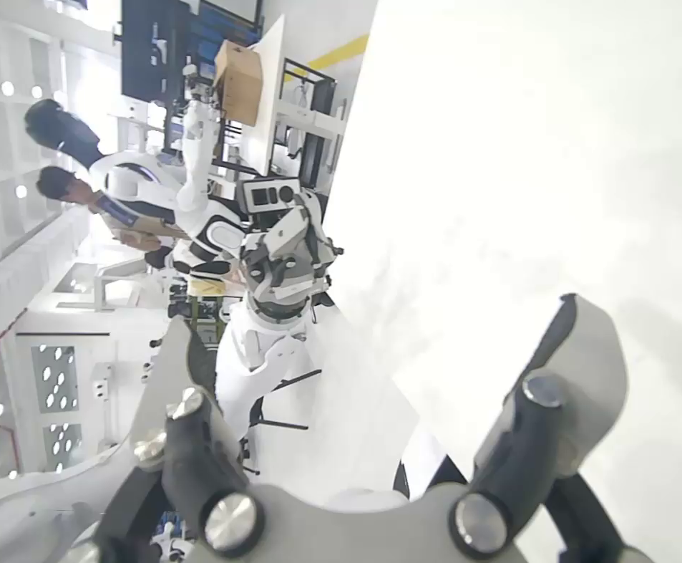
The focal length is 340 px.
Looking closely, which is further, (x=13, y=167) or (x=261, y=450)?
(x=13, y=167)

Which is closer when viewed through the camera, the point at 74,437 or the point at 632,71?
the point at 632,71

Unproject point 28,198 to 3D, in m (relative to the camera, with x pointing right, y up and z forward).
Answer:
(-4.506, 1.188, 5.164)

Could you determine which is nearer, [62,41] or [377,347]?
[377,347]

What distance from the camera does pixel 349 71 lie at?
2.24m

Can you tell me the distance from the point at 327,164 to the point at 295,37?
183.2cm

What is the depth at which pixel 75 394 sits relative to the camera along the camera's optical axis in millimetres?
4780

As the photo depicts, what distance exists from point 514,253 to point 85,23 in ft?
20.24

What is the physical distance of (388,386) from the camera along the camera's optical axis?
1.63 metres

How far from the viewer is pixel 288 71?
247.4 centimetres

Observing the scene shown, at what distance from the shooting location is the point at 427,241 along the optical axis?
0.38 m

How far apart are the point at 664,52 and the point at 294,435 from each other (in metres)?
3.10

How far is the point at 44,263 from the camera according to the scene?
16.067ft

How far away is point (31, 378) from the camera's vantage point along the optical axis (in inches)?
182.05

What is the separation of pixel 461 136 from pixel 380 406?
158.1 centimetres

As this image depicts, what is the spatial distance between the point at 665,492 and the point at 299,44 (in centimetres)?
383.7

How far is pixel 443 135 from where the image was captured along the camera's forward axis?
0.37m

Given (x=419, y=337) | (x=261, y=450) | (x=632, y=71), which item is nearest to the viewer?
(x=632, y=71)

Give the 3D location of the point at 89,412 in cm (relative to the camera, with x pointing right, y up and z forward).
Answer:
(-359.8, -193.1, 485.0)

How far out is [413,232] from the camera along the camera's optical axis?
403mm

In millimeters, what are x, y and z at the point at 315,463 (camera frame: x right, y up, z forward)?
(-168, -1401, 2396)

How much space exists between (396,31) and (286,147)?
9.345 ft

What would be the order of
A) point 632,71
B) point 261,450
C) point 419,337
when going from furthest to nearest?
point 261,450, point 419,337, point 632,71
